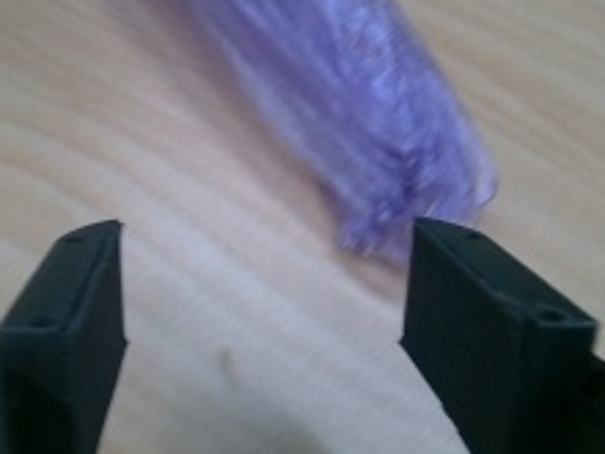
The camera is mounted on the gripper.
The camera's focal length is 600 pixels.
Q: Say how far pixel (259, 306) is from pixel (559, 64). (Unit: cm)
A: Estimated: 14.5 centimeters.
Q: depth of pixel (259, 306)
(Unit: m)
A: Roughly 0.145 meters from the viewpoint.
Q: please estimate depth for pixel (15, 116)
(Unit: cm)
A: About 16.1 centimeters.
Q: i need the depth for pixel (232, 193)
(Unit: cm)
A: Pixel (232, 193) sits about 16.2 centimeters away.
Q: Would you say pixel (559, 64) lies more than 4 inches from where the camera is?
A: Yes.
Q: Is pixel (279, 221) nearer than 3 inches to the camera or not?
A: No.
